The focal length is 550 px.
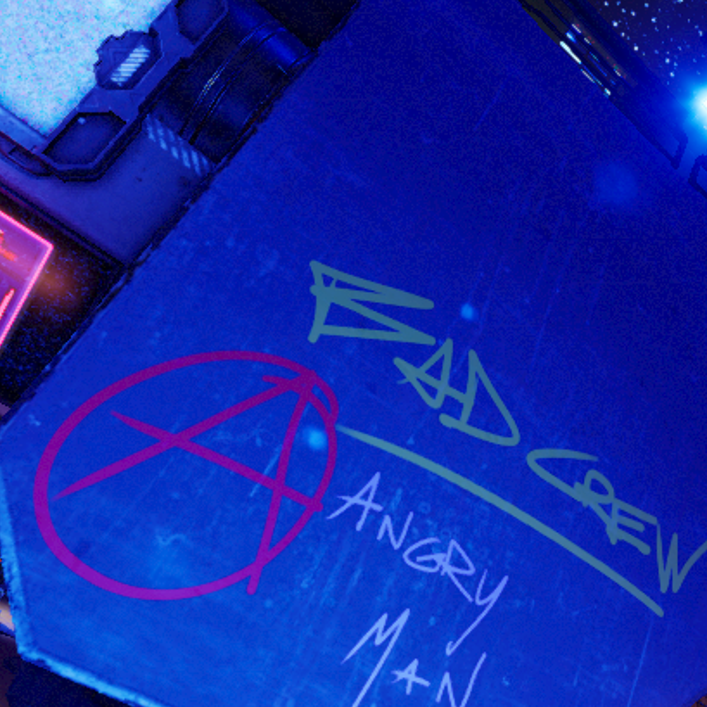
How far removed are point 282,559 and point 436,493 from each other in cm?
113

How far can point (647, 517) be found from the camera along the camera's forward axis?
4484 millimetres

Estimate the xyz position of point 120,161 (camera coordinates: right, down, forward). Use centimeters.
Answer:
(-148, -123, 374)

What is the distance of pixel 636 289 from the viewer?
16.3 ft

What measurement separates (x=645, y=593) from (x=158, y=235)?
455cm

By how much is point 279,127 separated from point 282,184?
1.37 feet

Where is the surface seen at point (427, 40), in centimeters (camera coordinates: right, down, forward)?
(63, -257, 458)

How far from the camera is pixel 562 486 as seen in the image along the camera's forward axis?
13.8 feet

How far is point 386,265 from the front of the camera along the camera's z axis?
401 centimetres

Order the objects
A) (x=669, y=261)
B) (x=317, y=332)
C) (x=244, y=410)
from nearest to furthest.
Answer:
1. (x=244, y=410)
2. (x=317, y=332)
3. (x=669, y=261)

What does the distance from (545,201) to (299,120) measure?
7.25 ft

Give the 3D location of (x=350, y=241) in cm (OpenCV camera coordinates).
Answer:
(0, -78, 393)

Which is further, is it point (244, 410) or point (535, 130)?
point (535, 130)

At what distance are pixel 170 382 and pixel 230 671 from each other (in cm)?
165

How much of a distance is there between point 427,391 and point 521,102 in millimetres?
2837

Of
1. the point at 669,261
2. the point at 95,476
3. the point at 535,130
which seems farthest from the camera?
the point at 669,261

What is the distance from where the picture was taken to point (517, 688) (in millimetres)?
3727

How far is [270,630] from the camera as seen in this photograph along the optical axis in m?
3.23

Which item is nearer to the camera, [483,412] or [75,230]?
[75,230]

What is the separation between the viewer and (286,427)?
11.5 feet

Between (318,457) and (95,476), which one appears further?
(318,457)

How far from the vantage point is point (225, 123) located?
444cm

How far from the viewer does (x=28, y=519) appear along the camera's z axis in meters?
2.93
